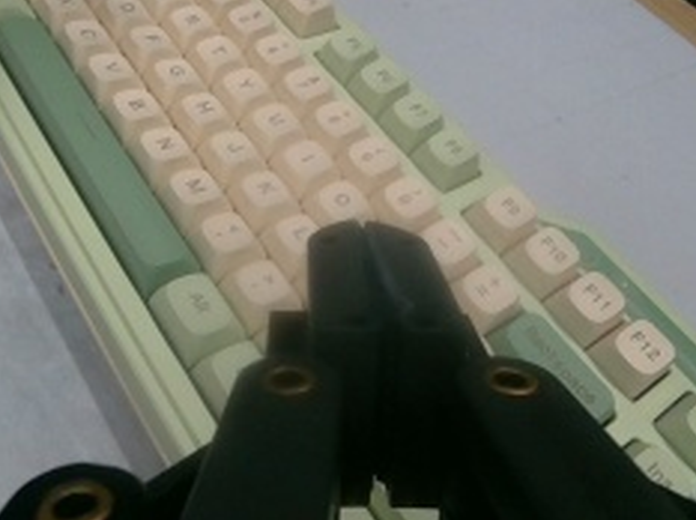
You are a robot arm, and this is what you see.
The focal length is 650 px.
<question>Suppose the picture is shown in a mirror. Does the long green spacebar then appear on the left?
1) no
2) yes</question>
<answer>1</answer>
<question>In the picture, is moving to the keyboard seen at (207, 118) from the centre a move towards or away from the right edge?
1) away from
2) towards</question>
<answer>1</answer>
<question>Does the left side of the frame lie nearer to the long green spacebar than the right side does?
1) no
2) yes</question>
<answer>2</answer>
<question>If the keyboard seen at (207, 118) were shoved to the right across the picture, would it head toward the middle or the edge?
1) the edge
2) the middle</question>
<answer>2</answer>
